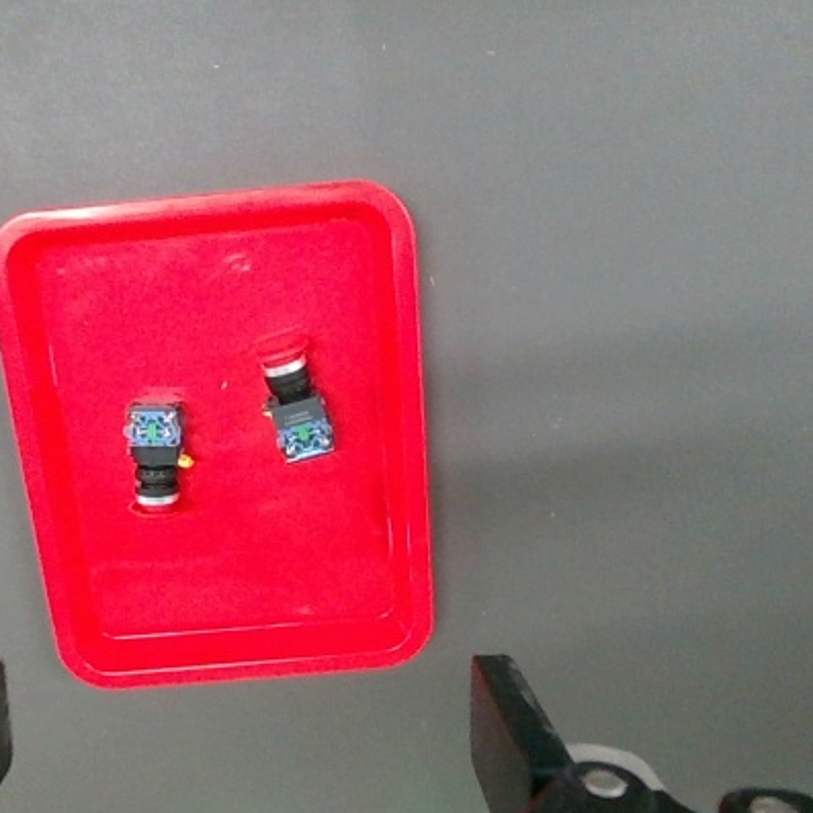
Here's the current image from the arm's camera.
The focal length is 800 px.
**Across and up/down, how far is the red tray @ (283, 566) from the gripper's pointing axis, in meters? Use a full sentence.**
The alignment correction needed for the red tray @ (283, 566) in gripper coordinates is 0.003 meters right and 0.085 meters down.

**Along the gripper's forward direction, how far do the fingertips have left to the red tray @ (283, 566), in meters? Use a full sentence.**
The fingertips would draw level with the red tray @ (283, 566) after a forward move of 0.399 meters.

